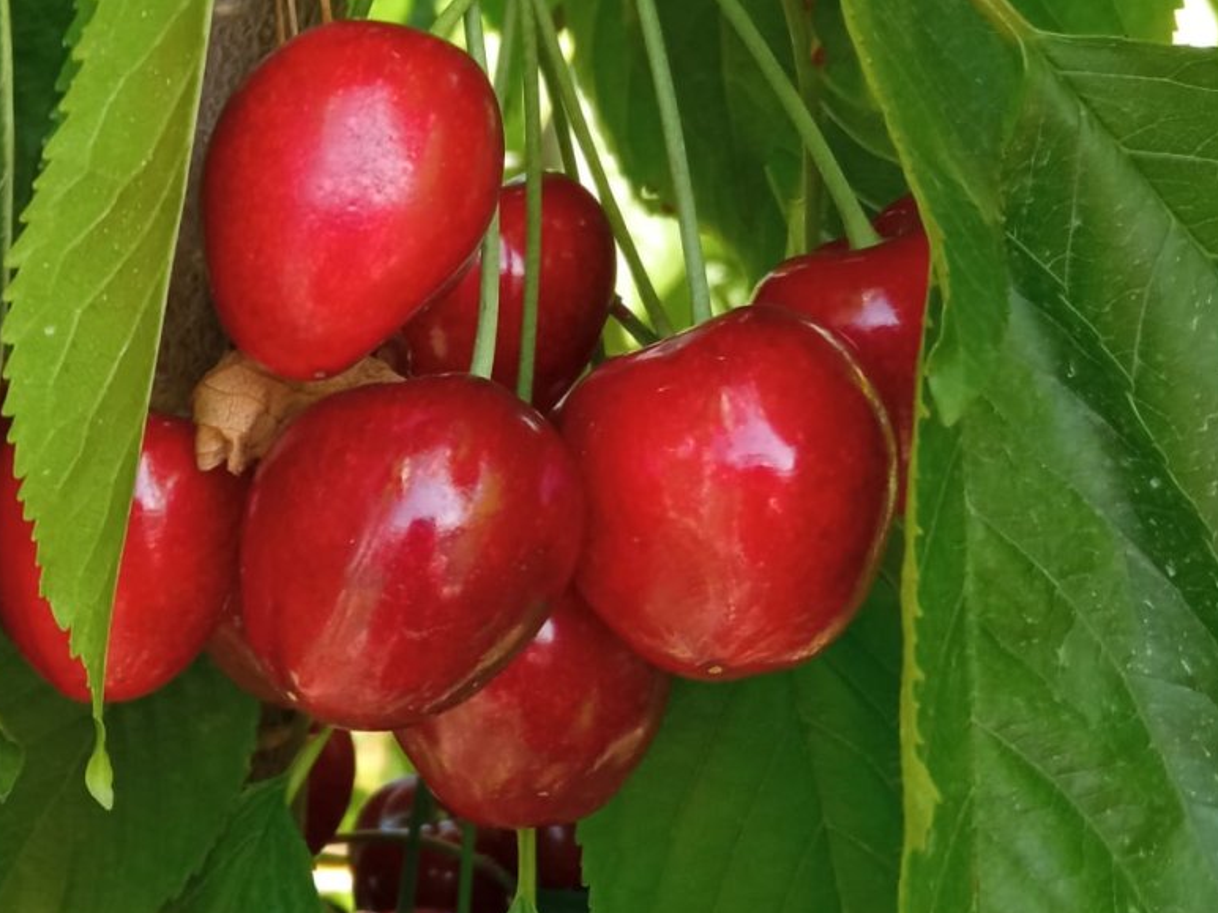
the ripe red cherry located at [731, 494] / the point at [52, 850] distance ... 8 cm
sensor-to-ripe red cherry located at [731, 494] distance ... 24 cm
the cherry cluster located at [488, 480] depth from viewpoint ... 23 cm
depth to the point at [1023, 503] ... 23 cm
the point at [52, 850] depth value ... 28 cm
